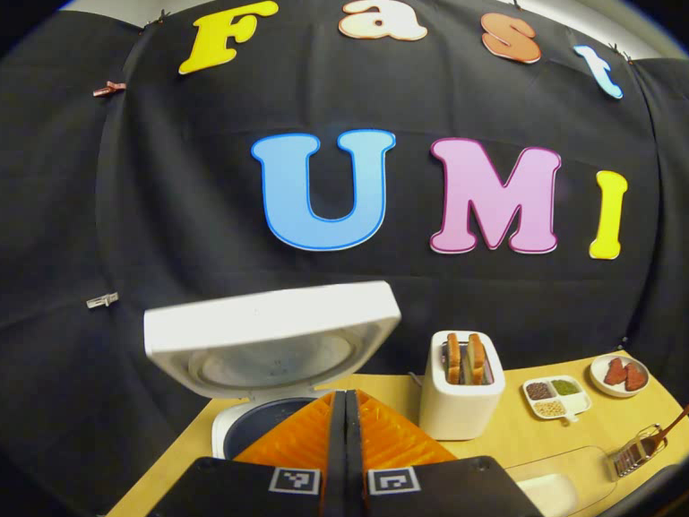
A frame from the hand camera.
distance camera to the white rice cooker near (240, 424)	0.316m
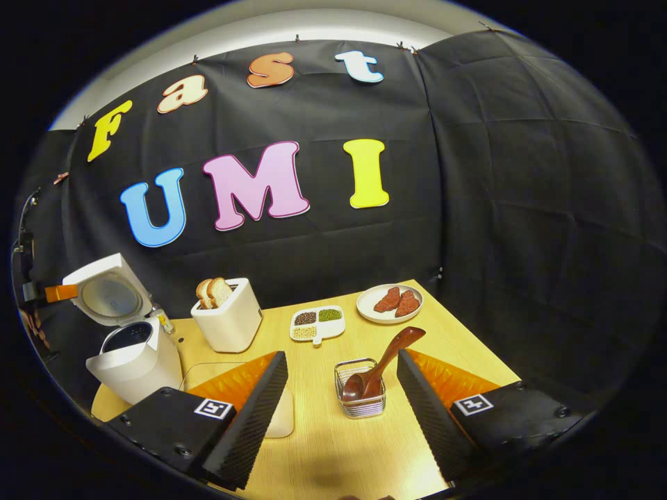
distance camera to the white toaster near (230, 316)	0.504m
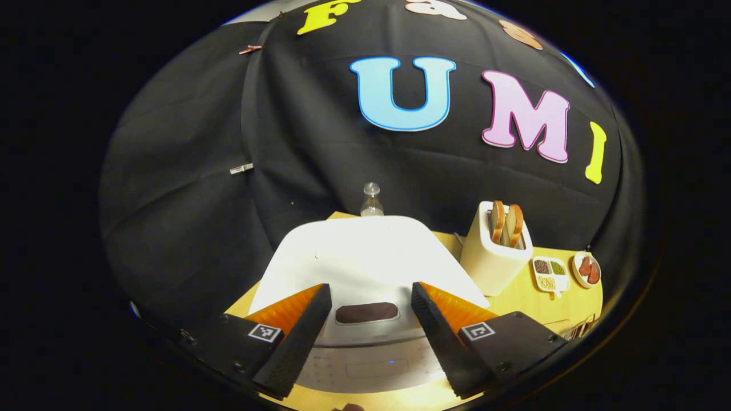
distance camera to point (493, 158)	0.440m
